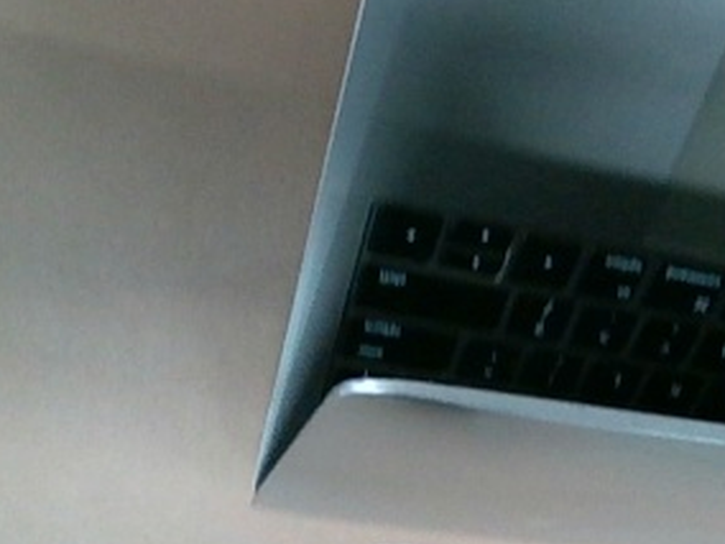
<question>Between the black keyboard at (723,330) and the point at (575,52), how far is it?</question>
<answer>I'd say 9.9cm.</answer>
<question>I'm trying to figure out if the point at (259,527) or the point at (481,195) is closer to the camera. Which?</question>
<answer>Closer: the point at (481,195)</answer>
<question>Is it the case that the black keyboard at (723,330) is closer to the camera than the point at (596,118)? True or false?</question>
<answer>false</answer>
<question>Is the point at (26,381) out past 20cm from the camera? True or false?</question>
<answer>true</answer>
<question>For this image, determine the depth of the point at (381,111).</question>
<answer>I'd estimate 23.5cm.</answer>
